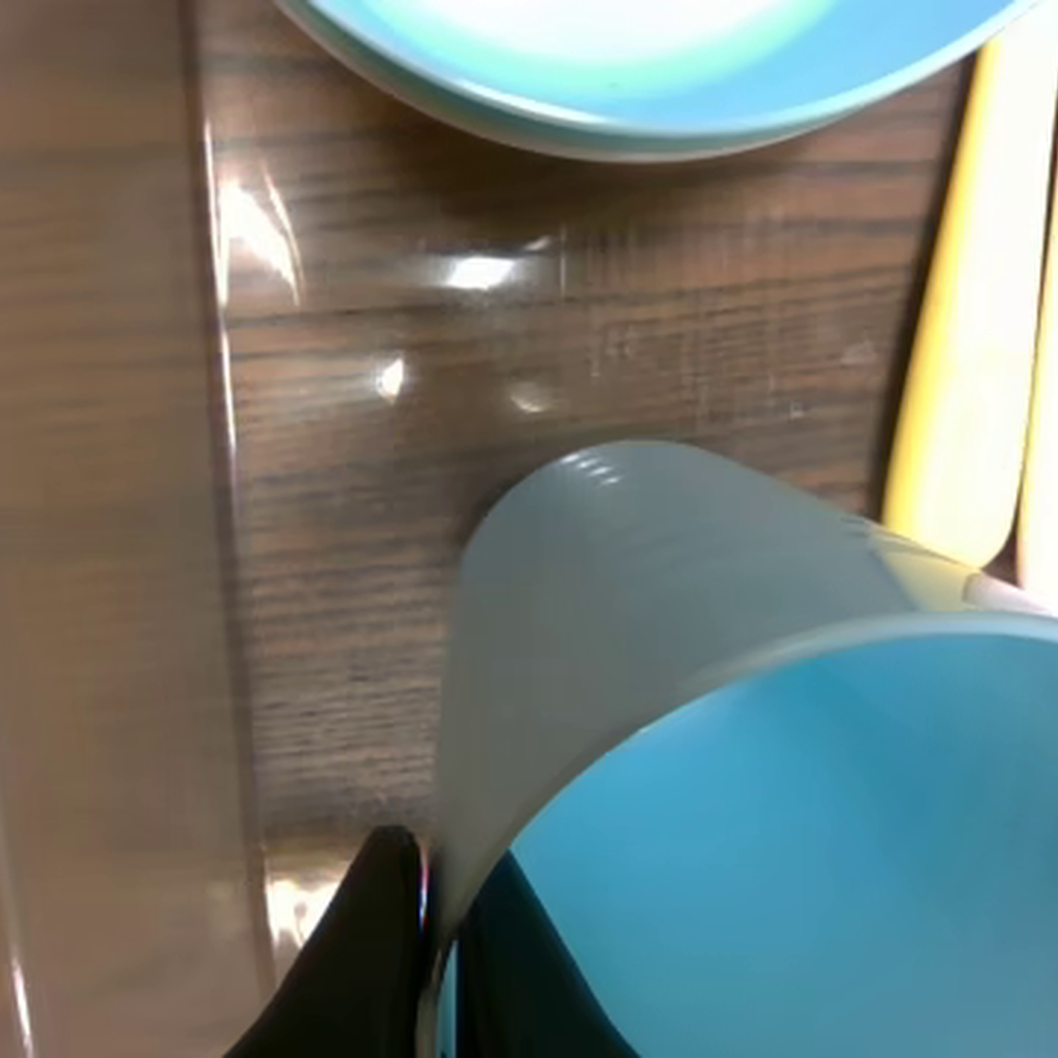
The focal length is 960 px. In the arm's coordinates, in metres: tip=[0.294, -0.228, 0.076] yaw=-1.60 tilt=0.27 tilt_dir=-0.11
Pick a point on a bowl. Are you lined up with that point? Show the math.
Bowl: pixel (677, 74)
Going straight down, the gripper lands at: (429, 634)
Error right in the picture ≈ 0.036 m
Error up in the picture ≈ 0.092 m
Picture right, in the arm's axes = (cos(yaw), sin(yaw)) = (cos(-1.60), sin(-1.60)) = (-0.029, -1.000)
Picture up, in the arm's axes = (-sin(yaw), cos(yaw)) = (1.000, -0.029)
Move = error right × picture right + error up × picture up = 0.036 × (-0.029, -1.000) + 0.092 × (1.000, -0.029) = (0.091, -0.039) m
Goal = tip + move = (0.294, -0.228) + (0.091, -0.039) = (0.385, -0.267) m
Distance to move = √(0.091² + (-0.039)²) = 0.099 m
Lined up (within 0.02 m)? 0.099 ≥ 0.02, so no
